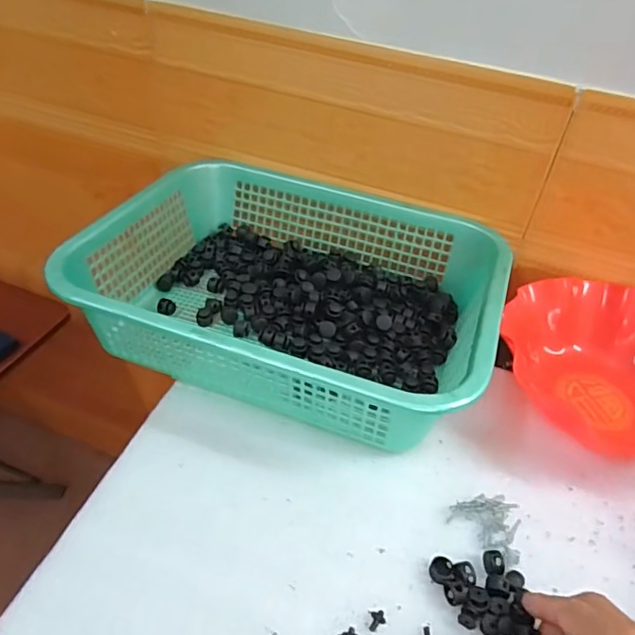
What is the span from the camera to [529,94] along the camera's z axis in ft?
1.737

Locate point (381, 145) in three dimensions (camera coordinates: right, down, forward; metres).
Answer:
(0.070, -0.190, 0.616)

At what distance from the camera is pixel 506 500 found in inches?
18.11

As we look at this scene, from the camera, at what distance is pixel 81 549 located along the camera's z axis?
0.403m

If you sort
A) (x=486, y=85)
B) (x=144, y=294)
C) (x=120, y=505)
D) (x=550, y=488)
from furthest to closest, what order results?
1. (x=144, y=294)
2. (x=486, y=85)
3. (x=550, y=488)
4. (x=120, y=505)

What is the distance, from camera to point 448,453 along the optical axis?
1.607ft

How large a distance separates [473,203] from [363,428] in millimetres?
294

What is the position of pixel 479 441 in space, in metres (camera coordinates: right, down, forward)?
(0.146, 0.112, 0.504)

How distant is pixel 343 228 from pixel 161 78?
27.7cm

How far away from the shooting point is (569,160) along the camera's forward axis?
1.794ft

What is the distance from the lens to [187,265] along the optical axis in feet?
2.114

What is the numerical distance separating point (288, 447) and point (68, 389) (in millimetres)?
1143

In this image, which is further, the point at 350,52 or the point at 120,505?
the point at 350,52

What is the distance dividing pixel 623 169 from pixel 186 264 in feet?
1.528

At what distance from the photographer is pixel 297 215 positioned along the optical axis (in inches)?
26.62

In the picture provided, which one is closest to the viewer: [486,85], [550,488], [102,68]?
[550,488]

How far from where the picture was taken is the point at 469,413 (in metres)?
0.525

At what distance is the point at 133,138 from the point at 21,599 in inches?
21.67

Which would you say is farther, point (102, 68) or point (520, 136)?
point (102, 68)

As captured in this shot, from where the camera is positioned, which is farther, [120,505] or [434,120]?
[434,120]

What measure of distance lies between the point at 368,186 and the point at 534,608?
1.496 feet

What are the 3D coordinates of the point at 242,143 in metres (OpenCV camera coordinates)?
(-0.092, -0.214, 0.684)

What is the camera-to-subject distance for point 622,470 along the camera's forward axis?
49.4cm
